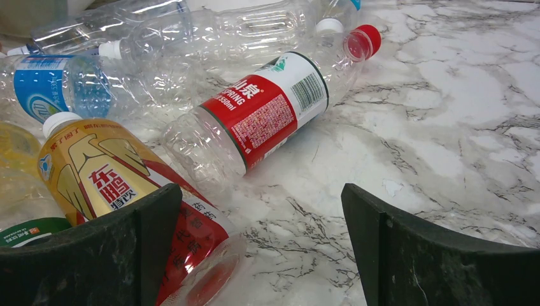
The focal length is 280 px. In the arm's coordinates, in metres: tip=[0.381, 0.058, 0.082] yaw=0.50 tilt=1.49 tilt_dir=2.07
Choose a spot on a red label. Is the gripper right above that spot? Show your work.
Red label: pixel (250, 108)
Spot straight below the gripper: (265, 234)
Offset right in the image: about -0.007 m
Offset up in the image: about 0.068 m
Image right, in the arm's axes = (cos(yaw), sin(yaw)) = (cos(0.50), sin(0.50)) = (0.878, 0.479)
Image up, in the arm's axes = (-sin(yaw), cos(yaw)) = (-0.479, 0.878)
Move = offset right * image right + offset up * image up = -0.007 * (0.878, 0.479) + 0.068 * (-0.479, 0.878) = (-0.039, 0.056) m
Target = tip + move = (0.381, 0.058) + (-0.039, 0.056) = (0.342, 0.114) m
Distance to move = sqrt((-0.039)^2 + 0.056^2) = 0.068 m
Lined up (within 0.02 m)? 0.068 >= 0.02, so no
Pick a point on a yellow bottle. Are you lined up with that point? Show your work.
Yellow bottle: pixel (42, 224)
Spot straight below the gripper: (265, 234)
Offset right in the image: about -0.128 m
Offset up in the image: about -0.012 m, after correcting for the viewing angle (in raw pixels, the point is above the landing spot)
Image right, in the arm's axes = (cos(yaw), sin(yaw)) = (cos(0.50), sin(0.50)) = (0.878, 0.479)
Image up, in the arm's axes = (-sin(yaw), cos(yaw)) = (-0.479, 0.878)
Move = offset right * image right + offset up * image up = -0.128 * (0.878, 0.479) + (-0.012) * (-0.479, 0.878) = (-0.107, -0.072) m
Target = tip + move = (0.381, 0.058) + (-0.107, -0.072) = (0.274, -0.014) m
Distance to move = sqrt((-0.107)^2 + (-0.072)^2) = 0.129 m
Lined up (within 0.02 m)? 0.129 >= 0.02, so no
